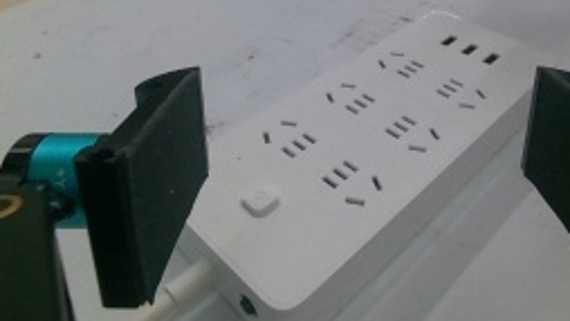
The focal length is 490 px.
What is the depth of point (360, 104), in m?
0.246
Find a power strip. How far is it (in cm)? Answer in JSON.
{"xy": [337, 171], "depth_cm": 20.8}
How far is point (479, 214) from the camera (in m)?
0.227
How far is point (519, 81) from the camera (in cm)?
26.1
